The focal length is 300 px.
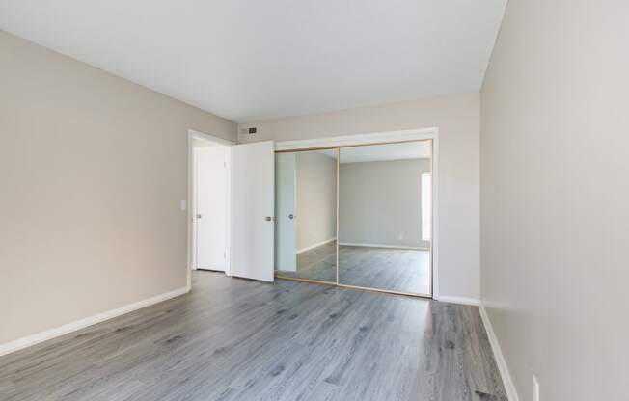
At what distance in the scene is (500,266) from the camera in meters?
2.21

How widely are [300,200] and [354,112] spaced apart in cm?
150

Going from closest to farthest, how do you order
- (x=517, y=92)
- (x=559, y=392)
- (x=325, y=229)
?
(x=559, y=392) → (x=517, y=92) → (x=325, y=229)

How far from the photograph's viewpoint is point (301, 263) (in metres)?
4.59

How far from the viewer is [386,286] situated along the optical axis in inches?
157

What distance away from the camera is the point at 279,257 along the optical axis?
463 centimetres

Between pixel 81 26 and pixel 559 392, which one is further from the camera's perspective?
pixel 81 26

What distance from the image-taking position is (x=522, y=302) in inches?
61.8

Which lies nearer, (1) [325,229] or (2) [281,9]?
(2) [281,9]

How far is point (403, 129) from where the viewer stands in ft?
12.4

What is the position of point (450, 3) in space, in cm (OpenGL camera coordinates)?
(89, 130, -195)

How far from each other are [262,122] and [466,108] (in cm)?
288

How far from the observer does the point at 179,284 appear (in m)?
3.78

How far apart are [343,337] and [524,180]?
6.11 feet

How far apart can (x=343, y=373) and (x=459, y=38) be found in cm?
269

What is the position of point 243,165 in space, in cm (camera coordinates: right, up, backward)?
(-110, 54, -457)

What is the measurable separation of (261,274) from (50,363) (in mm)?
2521

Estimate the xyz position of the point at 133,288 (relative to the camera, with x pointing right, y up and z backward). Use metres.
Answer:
(-1.97, -0.96, -3.22)

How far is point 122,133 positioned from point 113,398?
245 centimetres

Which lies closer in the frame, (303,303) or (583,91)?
(583,91)

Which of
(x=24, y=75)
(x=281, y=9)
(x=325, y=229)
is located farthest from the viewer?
(x=325, y=229)

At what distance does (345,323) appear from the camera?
2893 millimetres

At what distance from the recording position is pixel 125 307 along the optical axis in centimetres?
313
